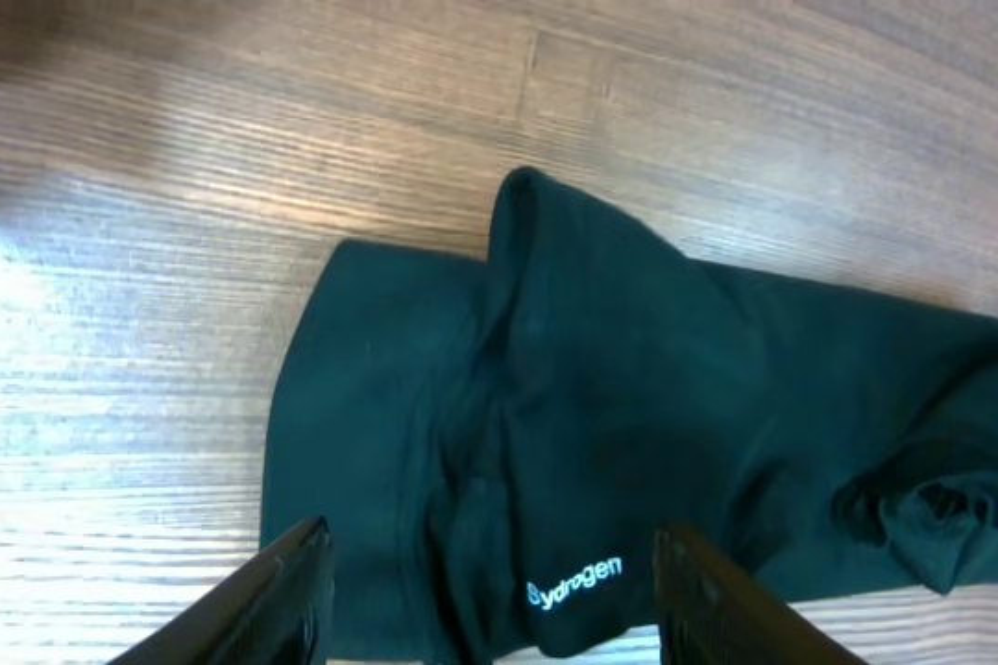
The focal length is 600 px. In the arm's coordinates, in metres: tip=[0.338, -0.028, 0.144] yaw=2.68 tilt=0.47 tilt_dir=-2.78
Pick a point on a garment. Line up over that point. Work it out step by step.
Garment: pixel (573, 394)
Spot straight below the gripper: (371, 377)
Error right in the image ~ 0.084 m
Error up in the image ~ -0.010 m
Image right, in the arm's axes = (cos(yaw), sin(yaw)) = (cos(2.68), sin(2.68)) = (-0.895, 0.445)
Image up, in the arm's axes = (-sin(yaw), cos(yaw)) = (-0.445, -0.895)
Move = error right * image right + error up * image up = 0.084 * (-0.895, 0.445) + (-0.010) * (-0.445, -0.895) = (-0.071, 0.046) m
Target = tip + move = (0.338, -0.028) + (-0.071, 0.046) = (0.267, 0.018) m
Length of the move = sqrt((-0.071)**2 + 0.046**2) = 0.085 m
Lined up already (within 0.02 m)? 0.085 >= 0.02, so no
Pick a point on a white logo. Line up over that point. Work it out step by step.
White logo: pixel (597, 571)
Spot straight below the gripper: (371, 377)
Error right in the image ~ 0.098 m
Error up in the image ~ -0.091 m
Image right, in the arm's axes = (cos(yaw), sin(yaw)) = (cos(2.68), sin(2.68)) = (-0.895, 0.445)
Image up, in the arm's axes = (-sin(yaw), cos(yaw)) = (-0.445, -0.895)
Move = error right * image right + error up * image up = 0.098 * (-0.895, 0.445) + (-0.091) * (-0.445, -0.895) = (-0.047, 0.125) m
Target = tip + move = (0.338, -0.028) + (-0.047, 0.125) = (0.291, 0.097) m
Length of the move = sqrt((-0.047)**2 + 0.125**2) = 0.134 m
Lined up already (within 0.02 m)? 0.134 >= 0.02, so no
